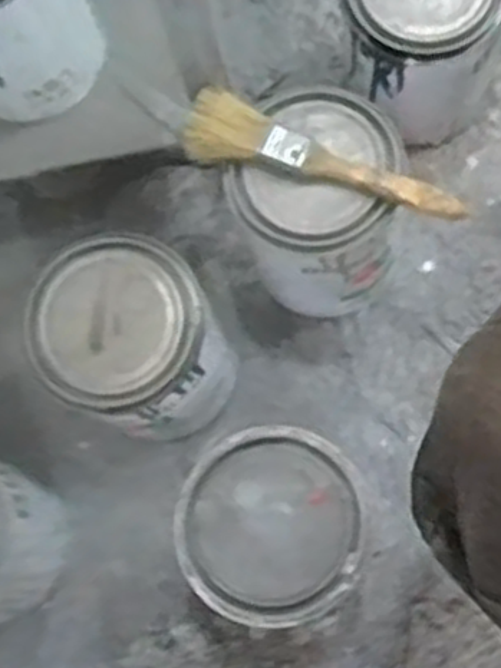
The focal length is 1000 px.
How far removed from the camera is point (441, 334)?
2.305 feet

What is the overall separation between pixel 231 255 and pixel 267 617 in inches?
10.95

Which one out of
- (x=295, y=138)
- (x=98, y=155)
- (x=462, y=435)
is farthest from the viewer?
(x=98, y=155)

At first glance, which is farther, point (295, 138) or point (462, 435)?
point (295, 138)

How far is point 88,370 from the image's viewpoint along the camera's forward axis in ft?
1.927

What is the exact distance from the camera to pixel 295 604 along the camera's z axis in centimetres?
55.4

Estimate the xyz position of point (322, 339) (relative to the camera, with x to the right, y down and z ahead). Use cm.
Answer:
(5.2, 0.4, 71.4)

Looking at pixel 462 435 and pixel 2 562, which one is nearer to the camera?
pixel 462 435

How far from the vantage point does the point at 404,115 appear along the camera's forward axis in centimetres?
73.3

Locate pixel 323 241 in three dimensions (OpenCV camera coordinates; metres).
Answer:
(0.044, -0.054, 0.590)

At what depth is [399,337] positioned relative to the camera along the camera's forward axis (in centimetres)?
70.7

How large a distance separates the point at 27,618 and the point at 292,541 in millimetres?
232

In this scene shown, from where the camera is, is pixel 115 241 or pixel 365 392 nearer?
pixel 115 241

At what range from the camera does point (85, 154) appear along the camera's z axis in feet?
2.265

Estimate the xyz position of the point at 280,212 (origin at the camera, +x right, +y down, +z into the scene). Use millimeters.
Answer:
(19, -71, 594)

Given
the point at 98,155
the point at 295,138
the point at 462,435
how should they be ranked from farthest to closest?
1. the point at 98,155
2. the point at 295,138
3. the point at 462,435

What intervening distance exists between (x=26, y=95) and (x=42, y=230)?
0.112m

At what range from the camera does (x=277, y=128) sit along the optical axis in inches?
23.24

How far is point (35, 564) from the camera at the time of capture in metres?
0.620

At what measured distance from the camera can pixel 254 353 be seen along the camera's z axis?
71.4 centimetres

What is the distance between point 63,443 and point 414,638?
0.917 feet

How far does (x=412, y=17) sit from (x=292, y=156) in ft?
0.391

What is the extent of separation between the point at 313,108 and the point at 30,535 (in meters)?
0.305
